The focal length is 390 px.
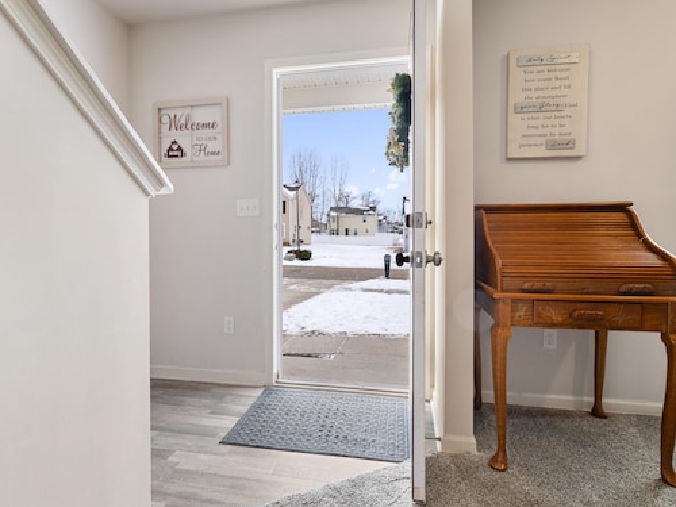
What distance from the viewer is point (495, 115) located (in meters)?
2.29

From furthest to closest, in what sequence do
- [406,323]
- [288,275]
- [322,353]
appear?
[288,275] → [406,323] → [322,353]

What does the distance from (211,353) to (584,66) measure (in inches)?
115

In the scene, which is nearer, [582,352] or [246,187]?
[582,352]

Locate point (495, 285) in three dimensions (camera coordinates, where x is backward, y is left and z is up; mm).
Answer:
(-1722, -679, -139)

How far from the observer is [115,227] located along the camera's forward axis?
115cm

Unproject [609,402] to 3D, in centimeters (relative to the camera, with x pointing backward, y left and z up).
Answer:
(-226, -152, -83)

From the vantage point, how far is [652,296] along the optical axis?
159 cm

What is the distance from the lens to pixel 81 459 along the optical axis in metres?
1.03

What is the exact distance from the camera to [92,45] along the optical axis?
250 centimetres

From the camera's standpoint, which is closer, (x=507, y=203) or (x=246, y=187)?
(x=507, y=203)

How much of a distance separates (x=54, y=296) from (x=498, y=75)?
238 cm

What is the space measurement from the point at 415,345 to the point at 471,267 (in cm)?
56

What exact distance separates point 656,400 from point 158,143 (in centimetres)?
351

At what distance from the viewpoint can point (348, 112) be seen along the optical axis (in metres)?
3.74

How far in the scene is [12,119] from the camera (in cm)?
82

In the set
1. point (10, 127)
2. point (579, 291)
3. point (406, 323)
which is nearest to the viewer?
point (10, 127)

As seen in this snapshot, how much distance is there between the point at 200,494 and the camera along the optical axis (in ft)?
5.23

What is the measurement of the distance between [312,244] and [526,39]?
2700mm

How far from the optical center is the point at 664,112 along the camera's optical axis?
2.14 meters

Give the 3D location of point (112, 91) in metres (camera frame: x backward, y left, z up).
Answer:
(-2.67, 1.55, 1.12)

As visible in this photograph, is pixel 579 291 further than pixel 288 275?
No

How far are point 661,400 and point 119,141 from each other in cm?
288
